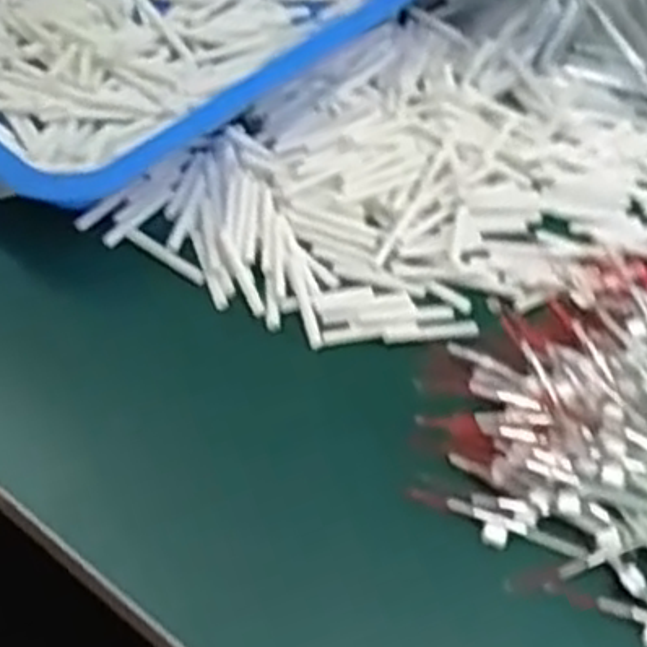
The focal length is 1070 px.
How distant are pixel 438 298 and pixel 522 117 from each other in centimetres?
11.7

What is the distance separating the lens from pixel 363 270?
46.3 cm

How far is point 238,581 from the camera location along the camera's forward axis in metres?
0.448

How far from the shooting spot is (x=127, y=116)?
1.567ft

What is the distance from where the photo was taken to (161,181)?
476 millimetres

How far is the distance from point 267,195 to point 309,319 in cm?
6.1

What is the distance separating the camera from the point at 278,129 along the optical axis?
0.499 meters

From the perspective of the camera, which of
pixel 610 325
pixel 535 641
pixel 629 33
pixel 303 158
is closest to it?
pixel 535 641

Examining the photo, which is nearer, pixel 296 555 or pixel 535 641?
pixel 535 641

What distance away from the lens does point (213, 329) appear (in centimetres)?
45.1

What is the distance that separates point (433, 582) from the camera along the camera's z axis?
1.335 feet

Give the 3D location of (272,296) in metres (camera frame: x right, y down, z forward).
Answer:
(-0.022, -0.011, 0.449)

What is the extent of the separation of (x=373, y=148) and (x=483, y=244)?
0.066 metres

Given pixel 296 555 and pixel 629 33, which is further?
pixel 629 33

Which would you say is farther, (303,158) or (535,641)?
(303,158)

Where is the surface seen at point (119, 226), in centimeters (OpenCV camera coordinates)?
(-8.8, -4.2, 46.1)

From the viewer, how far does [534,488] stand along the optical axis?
1.327 ft

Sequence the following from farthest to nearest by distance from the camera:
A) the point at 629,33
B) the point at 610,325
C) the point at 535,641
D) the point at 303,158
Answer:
the point at 629,33, the point at 303,158, the point at 610,325, the point at 535,641

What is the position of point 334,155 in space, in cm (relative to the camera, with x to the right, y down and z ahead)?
(0.5, -7.6, 48.4)

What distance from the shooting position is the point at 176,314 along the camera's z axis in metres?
0.455

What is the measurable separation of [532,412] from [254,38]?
233mm

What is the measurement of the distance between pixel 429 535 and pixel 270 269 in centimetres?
12.9
